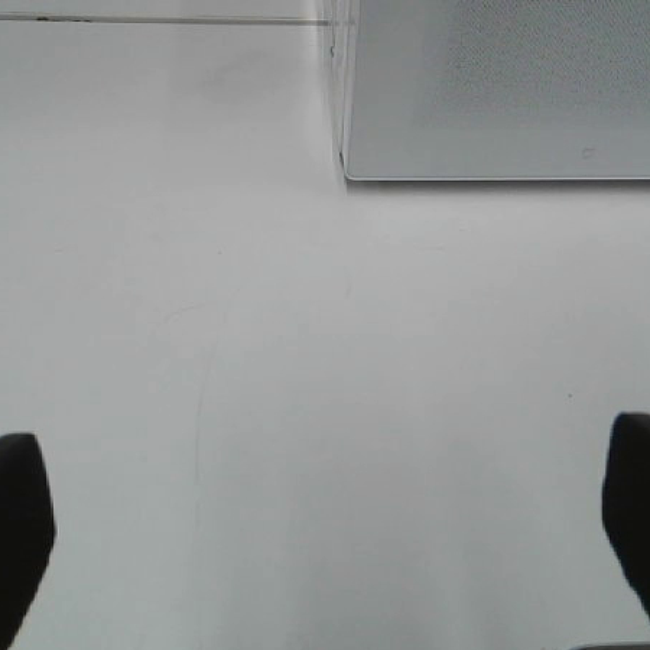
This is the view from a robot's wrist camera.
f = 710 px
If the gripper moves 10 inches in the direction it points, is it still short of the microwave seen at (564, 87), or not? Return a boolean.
True
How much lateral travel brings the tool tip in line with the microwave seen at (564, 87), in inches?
6.3 inches right.
